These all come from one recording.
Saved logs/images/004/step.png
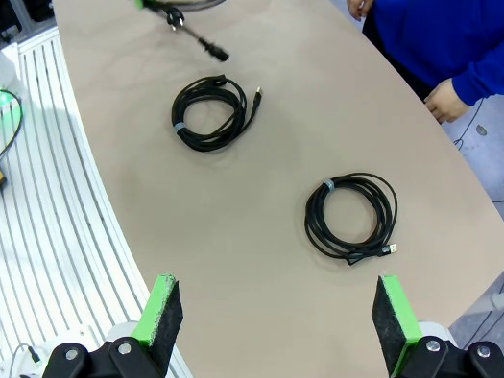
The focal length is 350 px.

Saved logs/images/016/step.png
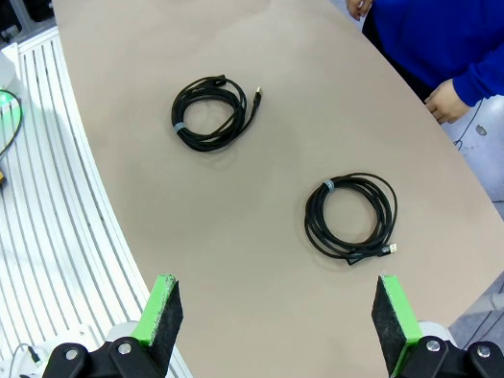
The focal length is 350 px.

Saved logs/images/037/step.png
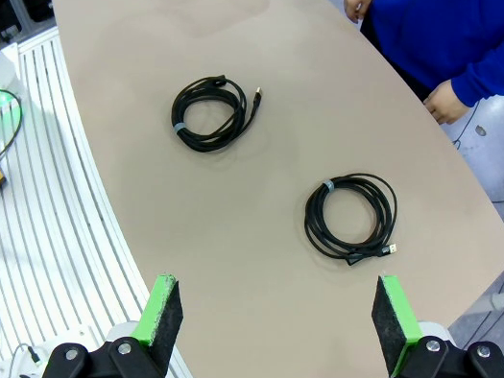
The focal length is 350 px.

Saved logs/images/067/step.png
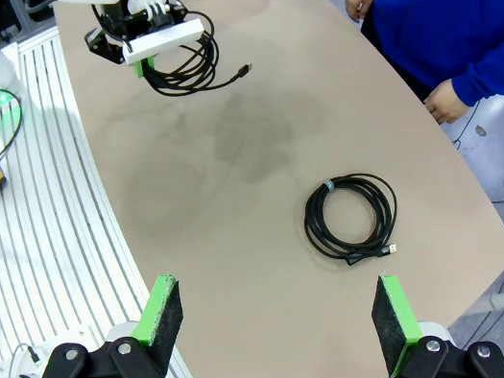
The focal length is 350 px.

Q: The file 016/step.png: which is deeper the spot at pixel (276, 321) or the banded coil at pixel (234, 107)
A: The banded coil at pixel (234, 107).
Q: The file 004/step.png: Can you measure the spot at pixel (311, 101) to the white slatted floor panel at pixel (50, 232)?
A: About 22.3 inches.
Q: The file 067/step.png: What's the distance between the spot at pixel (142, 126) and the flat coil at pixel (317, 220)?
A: About 12.6 inches.
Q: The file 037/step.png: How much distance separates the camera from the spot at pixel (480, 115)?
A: About 71.4 inches.
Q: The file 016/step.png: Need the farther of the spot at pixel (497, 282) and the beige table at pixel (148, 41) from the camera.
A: The spot at pixel (497, 282).
